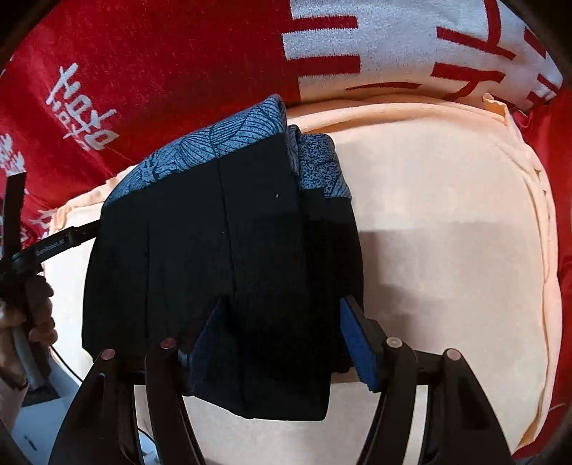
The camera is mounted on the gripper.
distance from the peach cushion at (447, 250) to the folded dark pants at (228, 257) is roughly 157mm
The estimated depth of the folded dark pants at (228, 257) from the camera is 114mm.
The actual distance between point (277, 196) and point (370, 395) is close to 160mm.
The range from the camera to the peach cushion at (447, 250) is 134mm.
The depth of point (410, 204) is 149mm.
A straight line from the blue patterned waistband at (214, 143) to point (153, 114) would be 126mm long.
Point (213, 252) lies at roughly 119mm from the camera.
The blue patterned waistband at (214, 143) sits 121mm from the camera.
